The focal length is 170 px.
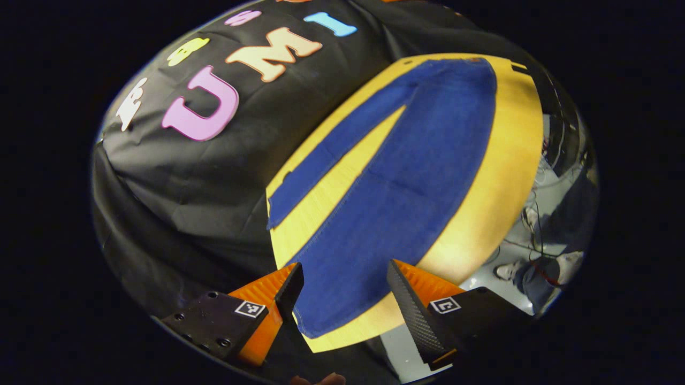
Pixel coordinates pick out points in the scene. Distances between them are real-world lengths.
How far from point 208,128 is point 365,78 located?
79.3cm

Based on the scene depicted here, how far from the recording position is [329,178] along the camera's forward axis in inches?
16.29

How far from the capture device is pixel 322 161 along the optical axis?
492 millimetres

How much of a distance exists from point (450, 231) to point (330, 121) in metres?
0.690

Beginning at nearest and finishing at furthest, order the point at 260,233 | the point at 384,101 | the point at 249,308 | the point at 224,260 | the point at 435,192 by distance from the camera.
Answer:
the point at 249,308
the point at 435,192
the point at 384,101
the point at 224,260
the point at 260,233

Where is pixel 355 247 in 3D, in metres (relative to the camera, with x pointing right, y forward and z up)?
(0.019, 0.248, -0.089)

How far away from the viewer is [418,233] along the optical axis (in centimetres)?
19.5

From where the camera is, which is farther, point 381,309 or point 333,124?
point 333,124

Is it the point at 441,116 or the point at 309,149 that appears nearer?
the point at 441,116

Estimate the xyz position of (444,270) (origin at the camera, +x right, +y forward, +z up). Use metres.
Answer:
(0.113, 0.148, -0.093)

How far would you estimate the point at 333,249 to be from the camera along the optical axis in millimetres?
273

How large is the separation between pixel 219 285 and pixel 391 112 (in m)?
0.925

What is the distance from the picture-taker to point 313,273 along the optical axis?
0.269 m

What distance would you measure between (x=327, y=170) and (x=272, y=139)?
403mm

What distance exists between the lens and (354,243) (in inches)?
9.92

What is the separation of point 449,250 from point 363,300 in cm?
13.1

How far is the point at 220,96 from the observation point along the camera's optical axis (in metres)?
0.439

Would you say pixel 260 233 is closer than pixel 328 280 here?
No

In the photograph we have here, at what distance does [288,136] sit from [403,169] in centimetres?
60.0

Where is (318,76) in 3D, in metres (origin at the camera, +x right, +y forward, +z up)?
(-0.108, 0.595, 0.614)

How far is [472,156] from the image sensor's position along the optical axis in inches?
7.48

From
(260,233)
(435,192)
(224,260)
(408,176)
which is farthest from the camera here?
(260,233)

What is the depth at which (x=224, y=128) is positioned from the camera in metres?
0.526
